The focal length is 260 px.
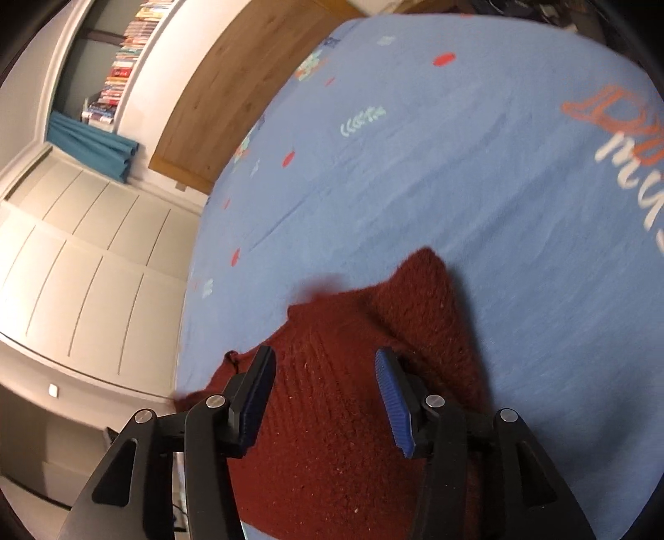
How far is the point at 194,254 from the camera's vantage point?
1.081m

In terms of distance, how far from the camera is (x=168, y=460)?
0.057m

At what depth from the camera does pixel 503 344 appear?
122mm

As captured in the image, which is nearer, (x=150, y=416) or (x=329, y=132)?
(x=150, y=416)

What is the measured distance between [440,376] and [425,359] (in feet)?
0.047

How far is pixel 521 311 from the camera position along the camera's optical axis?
0.388ft

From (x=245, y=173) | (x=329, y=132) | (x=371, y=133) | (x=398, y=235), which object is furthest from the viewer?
(x=245, y=173)

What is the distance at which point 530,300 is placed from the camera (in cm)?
11.5

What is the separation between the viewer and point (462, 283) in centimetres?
15.6

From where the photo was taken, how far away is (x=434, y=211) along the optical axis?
0.187 m

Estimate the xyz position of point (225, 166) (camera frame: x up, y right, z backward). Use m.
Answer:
(0.762, -0.662, -1.479)

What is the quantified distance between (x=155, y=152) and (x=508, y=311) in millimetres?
1920

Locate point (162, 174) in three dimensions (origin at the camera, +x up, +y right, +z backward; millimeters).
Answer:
(756, -1141, -1418)

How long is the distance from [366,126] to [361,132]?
0.012 metres

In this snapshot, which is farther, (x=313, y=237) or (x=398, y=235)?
(x=313, y=237)

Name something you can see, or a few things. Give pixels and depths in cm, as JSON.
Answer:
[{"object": "blue sheet", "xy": [457, 187], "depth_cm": 17.6}]

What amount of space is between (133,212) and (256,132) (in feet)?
3.577

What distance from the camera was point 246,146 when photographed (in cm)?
112.2
